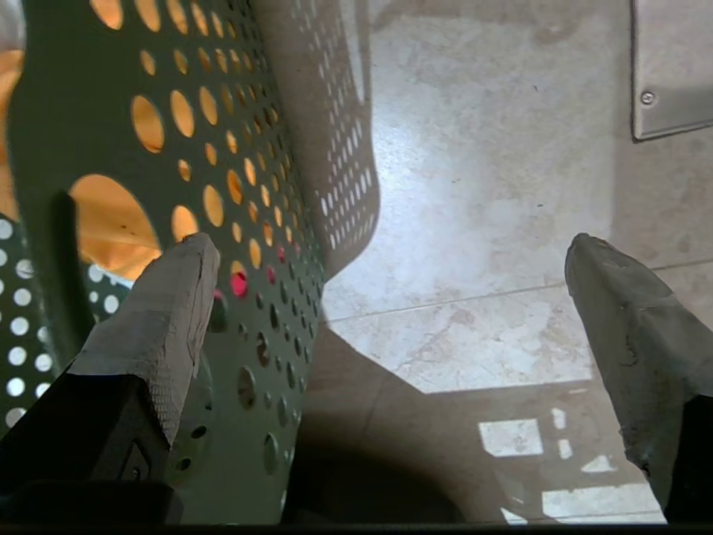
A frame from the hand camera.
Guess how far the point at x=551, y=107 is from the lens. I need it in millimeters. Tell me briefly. 390 mm or so.
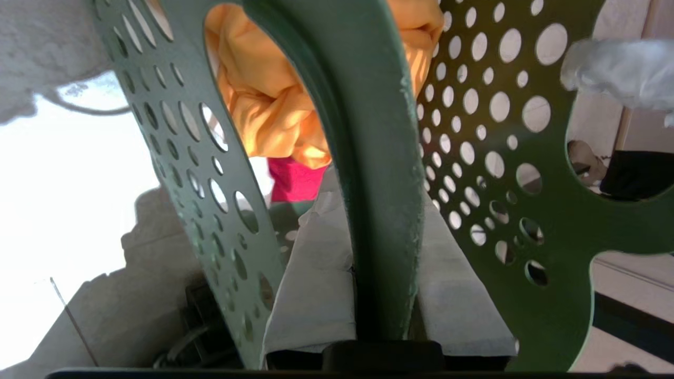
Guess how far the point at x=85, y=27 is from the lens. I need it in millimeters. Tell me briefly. 382 mm or so.
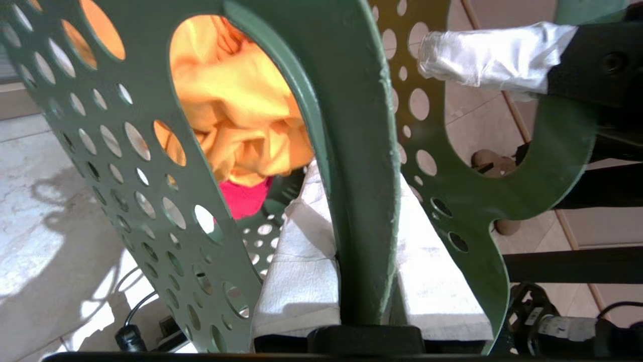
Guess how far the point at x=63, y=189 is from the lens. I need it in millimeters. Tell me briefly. 522 mm or so.
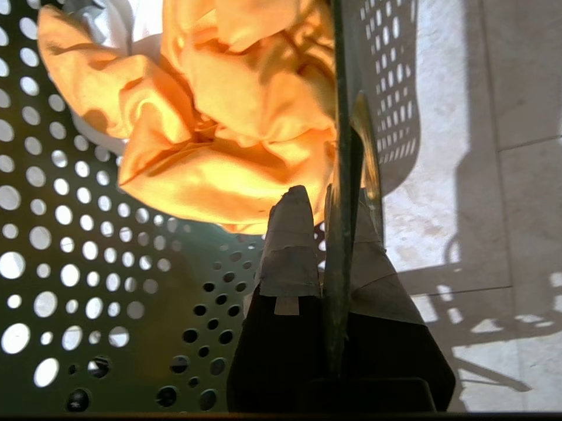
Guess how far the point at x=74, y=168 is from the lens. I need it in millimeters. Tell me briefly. 259 mm or so.
